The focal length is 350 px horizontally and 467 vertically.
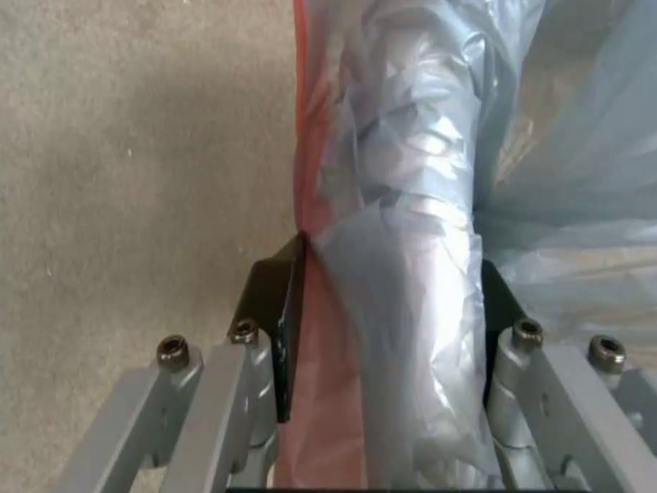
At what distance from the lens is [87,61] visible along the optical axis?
296 millimetres

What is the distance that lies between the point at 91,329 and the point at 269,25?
0.254m

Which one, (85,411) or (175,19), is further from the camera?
(175,19)

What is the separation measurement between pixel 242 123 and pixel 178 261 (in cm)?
10.8

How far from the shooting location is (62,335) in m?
0.272

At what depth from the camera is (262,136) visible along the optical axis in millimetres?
329

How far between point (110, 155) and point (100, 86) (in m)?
0.045

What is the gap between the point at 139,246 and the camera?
29.2 cm

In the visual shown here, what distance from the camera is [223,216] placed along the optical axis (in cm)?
31.3

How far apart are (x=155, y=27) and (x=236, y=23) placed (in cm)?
7.0

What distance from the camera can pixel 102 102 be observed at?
296 millimetres

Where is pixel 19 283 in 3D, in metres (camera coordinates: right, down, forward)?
(-0.234, 0.021, 0.269)

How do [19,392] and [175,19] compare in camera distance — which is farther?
[175,19]

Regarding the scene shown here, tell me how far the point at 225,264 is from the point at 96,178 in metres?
0.115

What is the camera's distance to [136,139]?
30.0cm

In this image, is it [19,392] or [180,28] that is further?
[180,28]

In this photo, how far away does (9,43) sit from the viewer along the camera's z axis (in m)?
0.283

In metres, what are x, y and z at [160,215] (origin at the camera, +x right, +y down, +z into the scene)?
(-0.141, -0.020, 0.299)

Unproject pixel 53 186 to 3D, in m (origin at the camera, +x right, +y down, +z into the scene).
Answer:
(-0.218, -0.036, 0.281)

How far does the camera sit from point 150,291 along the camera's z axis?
291mm

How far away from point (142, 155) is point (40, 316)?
120 mm
